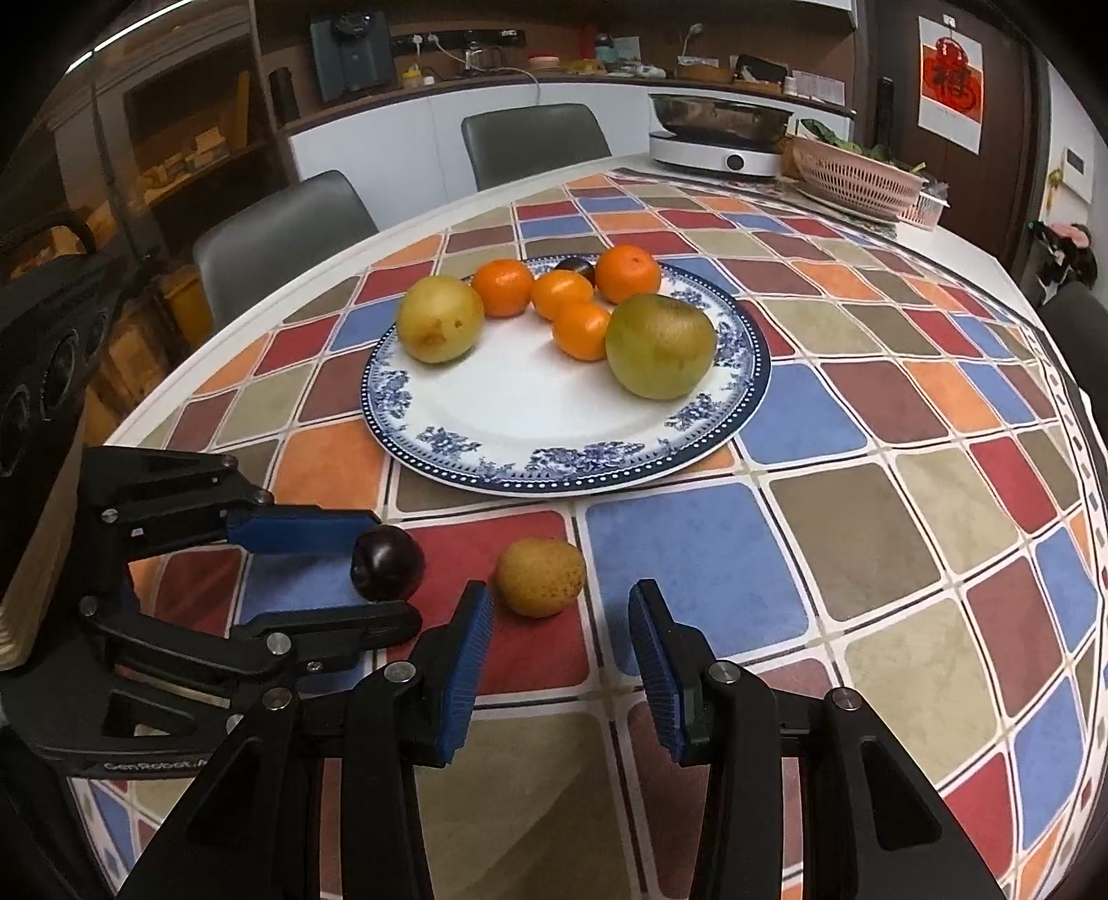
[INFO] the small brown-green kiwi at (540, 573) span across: 2.7 cm
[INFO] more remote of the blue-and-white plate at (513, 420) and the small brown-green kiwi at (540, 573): the blue-and-white plate
